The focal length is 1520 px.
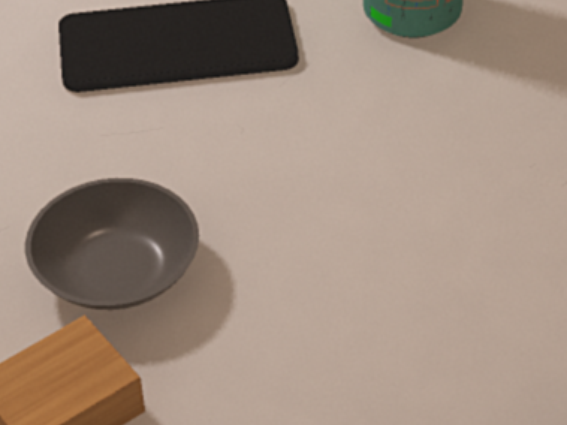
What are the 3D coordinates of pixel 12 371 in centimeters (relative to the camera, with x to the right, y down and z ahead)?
(-13.1, 7.7, 73.7)

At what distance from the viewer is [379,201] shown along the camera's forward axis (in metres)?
0.852

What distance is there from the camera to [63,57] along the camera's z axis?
92.9 centimetres

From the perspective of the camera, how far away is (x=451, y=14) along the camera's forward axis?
0.939 metres

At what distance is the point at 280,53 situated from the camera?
0.929m

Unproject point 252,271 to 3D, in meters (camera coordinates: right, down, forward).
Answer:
(-0.017, 0.032, 0.817)

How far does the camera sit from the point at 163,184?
0.864 metres

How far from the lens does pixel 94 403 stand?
72.3 cm

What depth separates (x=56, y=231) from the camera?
32.29 inches

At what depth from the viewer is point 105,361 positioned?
2.430 ft

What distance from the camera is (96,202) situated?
832 millimetres
